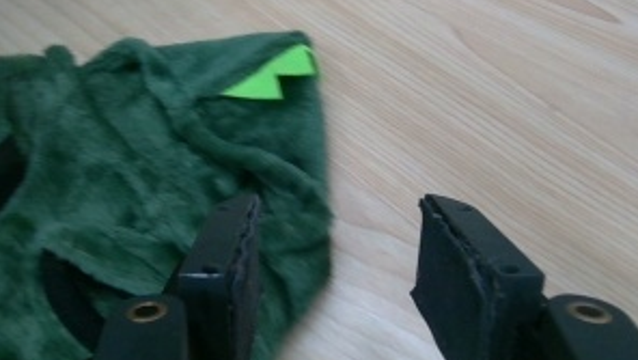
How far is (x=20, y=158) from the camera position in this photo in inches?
6.86

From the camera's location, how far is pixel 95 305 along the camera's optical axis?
0.146 metres

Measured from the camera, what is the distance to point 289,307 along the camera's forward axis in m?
0.157

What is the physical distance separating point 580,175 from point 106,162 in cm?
18.3

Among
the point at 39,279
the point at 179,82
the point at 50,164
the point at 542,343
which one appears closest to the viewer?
the point at 542,343

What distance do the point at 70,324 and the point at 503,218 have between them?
153mm

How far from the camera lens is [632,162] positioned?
0.622 ft

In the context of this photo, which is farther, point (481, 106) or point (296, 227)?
point (481, 106)

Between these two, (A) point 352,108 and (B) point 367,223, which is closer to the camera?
(B) point 367,223

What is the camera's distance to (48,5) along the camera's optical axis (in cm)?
24.6

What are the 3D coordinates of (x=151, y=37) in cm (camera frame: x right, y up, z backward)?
(-8.3, 7.0, -23.2)

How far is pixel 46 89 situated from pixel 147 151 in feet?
0.166

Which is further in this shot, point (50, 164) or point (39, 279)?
point (50, 164)

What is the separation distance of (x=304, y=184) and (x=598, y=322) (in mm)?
116

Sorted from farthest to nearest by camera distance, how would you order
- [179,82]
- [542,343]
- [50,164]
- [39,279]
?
[179,82] > [50,164] > [39,279] > [542,343]

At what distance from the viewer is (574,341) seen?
2.40 inches

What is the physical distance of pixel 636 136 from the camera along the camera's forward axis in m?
0.195

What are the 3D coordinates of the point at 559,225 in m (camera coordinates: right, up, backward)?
(0.090, -0.017, -0.177)

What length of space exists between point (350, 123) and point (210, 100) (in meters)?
0.060

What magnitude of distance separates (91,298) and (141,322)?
0.322 feet

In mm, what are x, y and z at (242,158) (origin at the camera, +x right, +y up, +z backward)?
(-29, 8, -178)

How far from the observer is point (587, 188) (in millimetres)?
184

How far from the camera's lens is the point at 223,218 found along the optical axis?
0.301 feet
